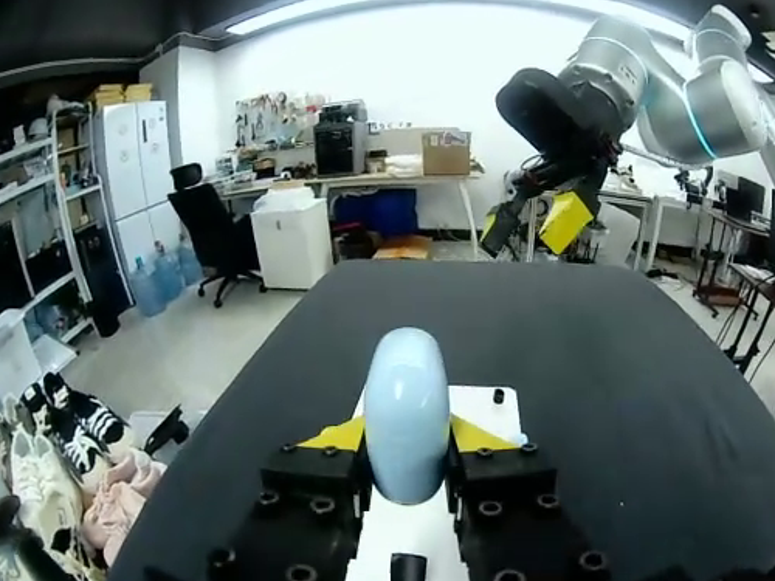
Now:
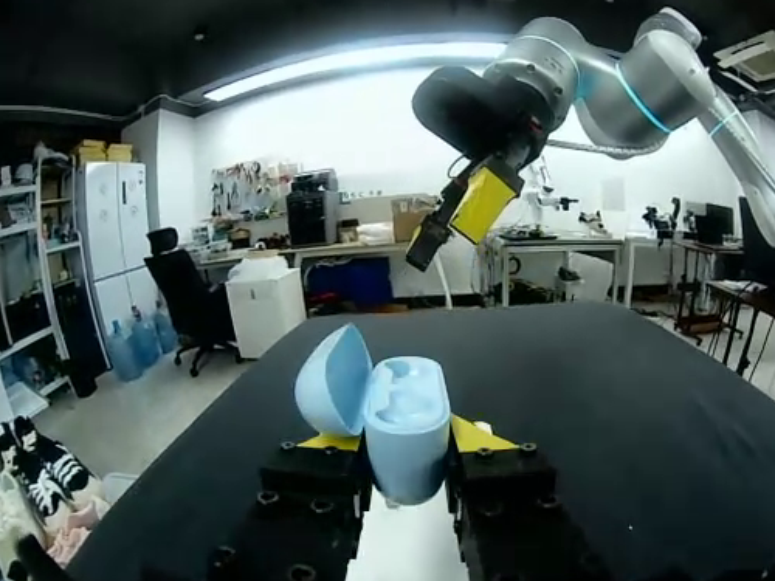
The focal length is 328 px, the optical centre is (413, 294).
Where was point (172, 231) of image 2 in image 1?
[196, 166]
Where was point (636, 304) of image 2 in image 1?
[658, 262]
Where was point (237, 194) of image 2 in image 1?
[263, 124]
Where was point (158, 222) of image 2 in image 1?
[181, 157]
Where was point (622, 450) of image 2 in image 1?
[626, 429]
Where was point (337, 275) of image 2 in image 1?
[363, 204]
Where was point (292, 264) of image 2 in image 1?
[318, 194]
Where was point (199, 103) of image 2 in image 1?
[220, 37]
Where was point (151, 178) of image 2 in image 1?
[172, 115]
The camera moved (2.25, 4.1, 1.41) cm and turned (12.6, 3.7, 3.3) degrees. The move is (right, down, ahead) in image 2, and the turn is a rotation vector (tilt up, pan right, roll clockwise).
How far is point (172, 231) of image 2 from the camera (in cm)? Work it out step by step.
Match in image 1: (196, 166)
Lens distortion: too large to triangulate
Depth by eye ≈ 169.9 cm
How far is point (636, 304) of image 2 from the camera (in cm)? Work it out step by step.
Match in image 1: (658, 262)
Lens distortion: too large to triangulate
Depth by eye ≈ 287.2 cm
